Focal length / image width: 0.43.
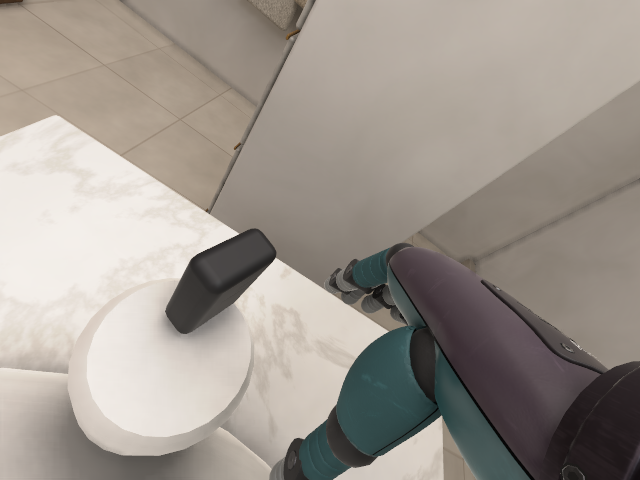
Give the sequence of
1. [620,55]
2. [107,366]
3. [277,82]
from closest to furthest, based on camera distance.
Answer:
[107,366], [620,55], [277,82]

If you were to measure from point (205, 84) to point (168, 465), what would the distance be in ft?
6.579

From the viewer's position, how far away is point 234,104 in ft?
5.897

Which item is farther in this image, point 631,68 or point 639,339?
point 639,339

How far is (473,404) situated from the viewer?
0.225 feet

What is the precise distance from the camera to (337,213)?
0.743m

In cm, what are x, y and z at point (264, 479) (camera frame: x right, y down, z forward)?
(-3.3, 14.3, 17.4)

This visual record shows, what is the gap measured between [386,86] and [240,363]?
534 mm

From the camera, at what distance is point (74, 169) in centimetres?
30.9

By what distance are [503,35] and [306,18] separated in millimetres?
317

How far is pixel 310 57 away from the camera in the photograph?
1.711 feet

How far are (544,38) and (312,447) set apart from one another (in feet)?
1.924

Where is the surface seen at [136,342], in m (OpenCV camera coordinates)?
(-0.070, 0.039, 0.110)

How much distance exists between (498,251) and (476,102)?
6.431 feet

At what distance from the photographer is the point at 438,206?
2.137ft

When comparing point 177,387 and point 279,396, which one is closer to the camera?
point 177,387

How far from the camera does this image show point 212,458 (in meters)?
0.161

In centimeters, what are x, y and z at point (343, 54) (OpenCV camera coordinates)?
(4.1, -32.2, 50.5)

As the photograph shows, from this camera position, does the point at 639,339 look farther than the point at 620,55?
Yes

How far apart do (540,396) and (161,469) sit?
0.536 feet

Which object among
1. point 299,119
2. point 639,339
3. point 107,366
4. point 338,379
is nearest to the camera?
point 107,366

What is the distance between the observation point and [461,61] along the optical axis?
1.532 feet

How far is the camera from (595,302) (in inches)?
55.99
